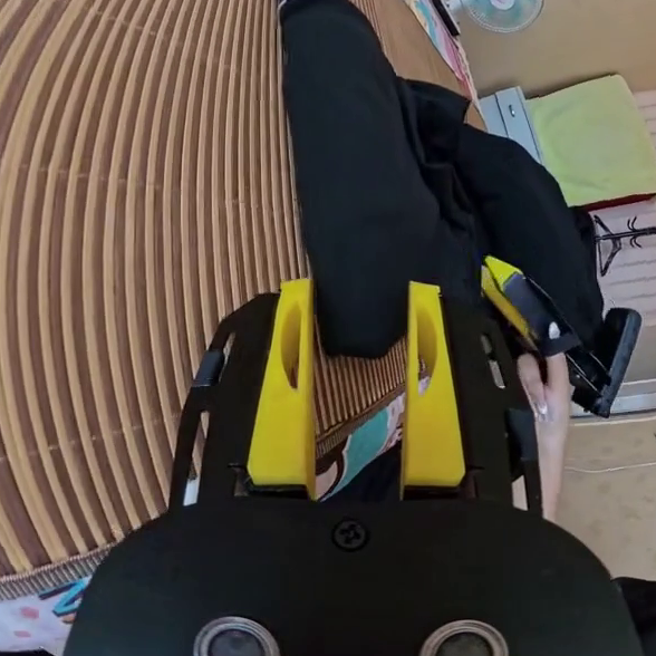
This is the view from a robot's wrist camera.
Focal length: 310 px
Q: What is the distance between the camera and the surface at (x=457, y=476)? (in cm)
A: Maybe 6 centimetres.
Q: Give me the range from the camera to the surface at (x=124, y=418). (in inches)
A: It's about 4 inches away.
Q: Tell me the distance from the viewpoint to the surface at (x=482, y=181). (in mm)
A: 438 millimetres.
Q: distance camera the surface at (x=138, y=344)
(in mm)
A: It's about 112 millimetres away.
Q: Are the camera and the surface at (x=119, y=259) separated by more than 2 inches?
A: yes
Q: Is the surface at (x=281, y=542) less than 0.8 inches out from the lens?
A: no
